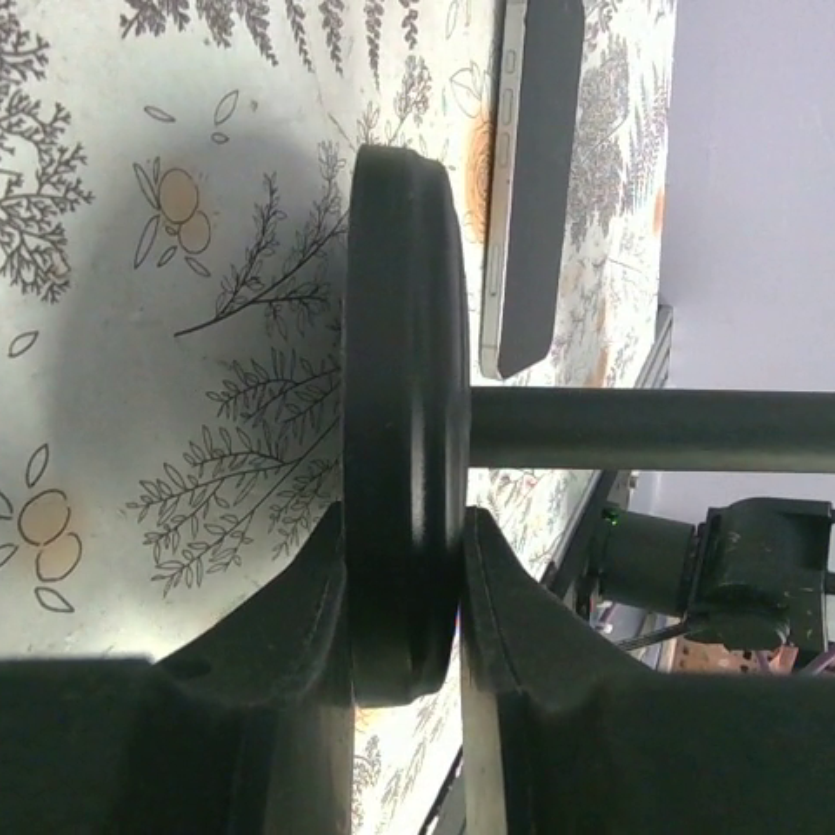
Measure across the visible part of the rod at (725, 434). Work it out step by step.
True size ≈ 1.7 cm
Edge pixels: (725, 470), (727, 392)
Size in pixels = √((727 − 725)² + (470 − 392)²) = 78 px
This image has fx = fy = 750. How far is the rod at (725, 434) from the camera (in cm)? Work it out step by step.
Depth = focal length × true size / size in pixels = 750 × 1.7 / 78 = 16.3 cm
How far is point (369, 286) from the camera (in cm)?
11.1
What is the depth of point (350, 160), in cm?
18.5
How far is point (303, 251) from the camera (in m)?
0.17
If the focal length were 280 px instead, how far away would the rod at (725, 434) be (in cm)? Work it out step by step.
Depth = focal length × true size / size in pixels = 280 × 1.7 / 78 = 6.1 cm
